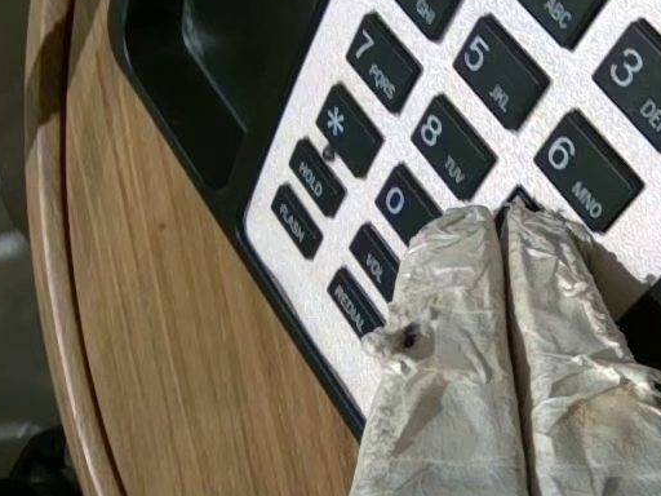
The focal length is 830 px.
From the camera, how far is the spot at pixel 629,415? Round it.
3 inches
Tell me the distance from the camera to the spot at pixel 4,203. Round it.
21 inches
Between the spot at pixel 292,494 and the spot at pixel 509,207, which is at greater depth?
the spot at pixel 292,494
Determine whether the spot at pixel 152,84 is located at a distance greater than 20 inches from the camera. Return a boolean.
false
